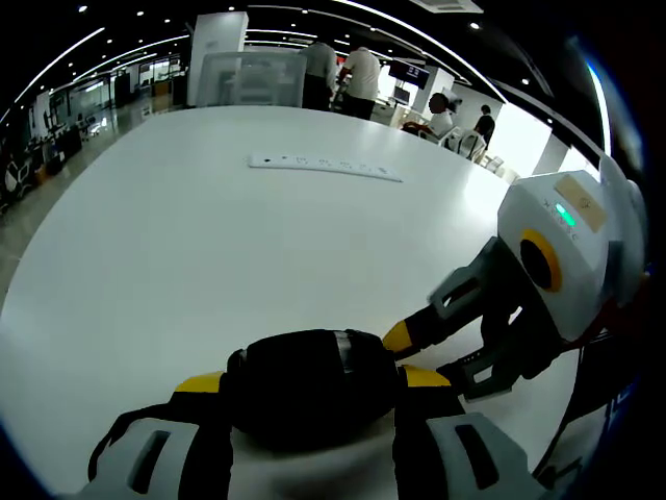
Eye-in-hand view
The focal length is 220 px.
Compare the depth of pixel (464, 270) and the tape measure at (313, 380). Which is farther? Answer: Pixel (464, 270)
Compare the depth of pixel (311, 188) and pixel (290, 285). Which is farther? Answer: Pixel (311, 188)
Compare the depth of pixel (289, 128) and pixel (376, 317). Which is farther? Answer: Pixel (289, 128)
